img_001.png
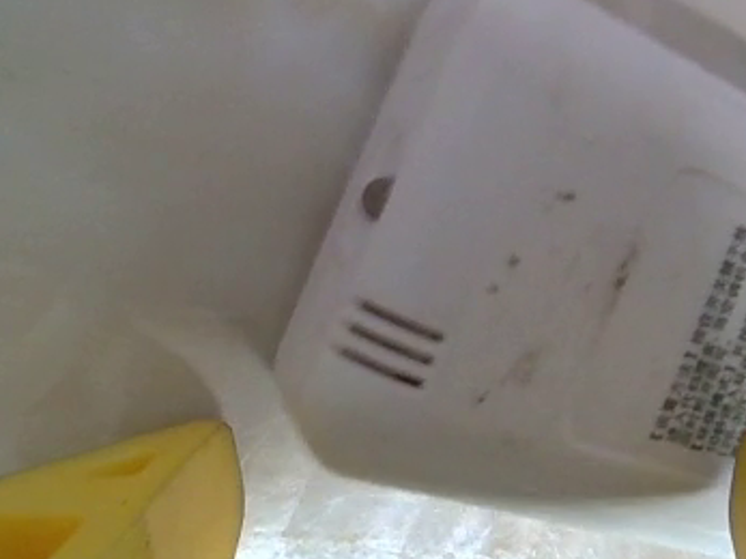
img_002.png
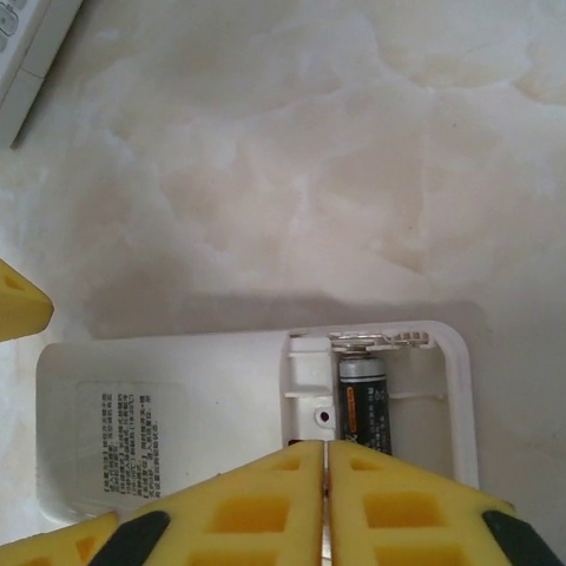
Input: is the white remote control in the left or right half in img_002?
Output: Left
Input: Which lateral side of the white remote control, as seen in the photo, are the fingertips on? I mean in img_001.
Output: Left
